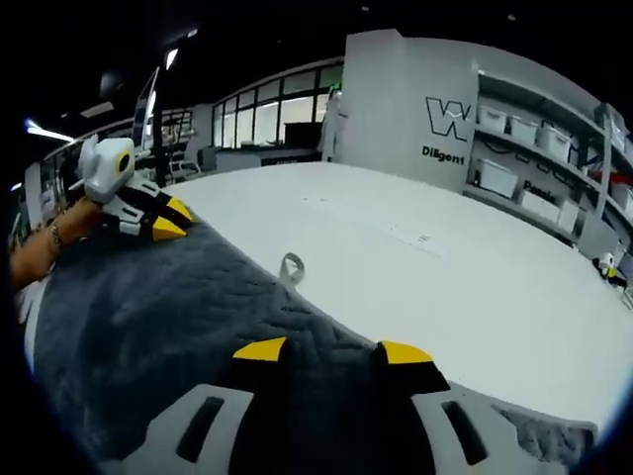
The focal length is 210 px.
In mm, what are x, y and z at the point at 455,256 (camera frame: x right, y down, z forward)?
(170, 14, 241)

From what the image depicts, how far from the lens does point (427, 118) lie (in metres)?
1.882

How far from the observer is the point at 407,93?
186.3cm

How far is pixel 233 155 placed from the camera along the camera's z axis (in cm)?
227.0

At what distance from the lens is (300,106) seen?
3415mm

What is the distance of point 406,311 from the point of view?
154 mm

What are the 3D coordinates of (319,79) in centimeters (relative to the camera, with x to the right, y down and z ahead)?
(-13.5, -307.3, 294.8)

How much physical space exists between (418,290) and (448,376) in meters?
0.091

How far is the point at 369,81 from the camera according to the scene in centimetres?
199.9

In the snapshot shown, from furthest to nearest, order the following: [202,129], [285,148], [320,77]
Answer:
[202,129] → [320,77] → [285,148]

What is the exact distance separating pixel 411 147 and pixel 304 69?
9.215 feet

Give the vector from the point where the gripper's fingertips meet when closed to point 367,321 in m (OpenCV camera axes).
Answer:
(0.018, -0.001, 0.017)

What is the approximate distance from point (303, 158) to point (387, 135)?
108.0 cm

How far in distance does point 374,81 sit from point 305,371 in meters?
2.908

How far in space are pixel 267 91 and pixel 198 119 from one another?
118.86 inches

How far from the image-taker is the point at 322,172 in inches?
28.72

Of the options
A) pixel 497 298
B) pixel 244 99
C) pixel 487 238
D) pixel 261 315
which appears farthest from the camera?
pixel 244 99

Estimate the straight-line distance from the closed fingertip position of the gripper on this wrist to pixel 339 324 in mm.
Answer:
13

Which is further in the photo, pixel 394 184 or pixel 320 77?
pixel 320 77

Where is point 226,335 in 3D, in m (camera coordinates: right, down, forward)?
(-0.058, 0.052, 0.103)

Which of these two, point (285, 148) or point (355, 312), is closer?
point (355, 312)

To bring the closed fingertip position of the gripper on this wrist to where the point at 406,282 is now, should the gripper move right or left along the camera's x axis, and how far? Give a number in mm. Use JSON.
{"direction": "right", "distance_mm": 65}

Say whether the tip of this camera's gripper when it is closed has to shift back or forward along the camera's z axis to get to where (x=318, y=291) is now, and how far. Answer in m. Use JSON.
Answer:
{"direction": "forward", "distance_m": 0.043}

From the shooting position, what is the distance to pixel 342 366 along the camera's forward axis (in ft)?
0.306

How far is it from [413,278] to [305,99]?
4.254 m

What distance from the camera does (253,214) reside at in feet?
1.044
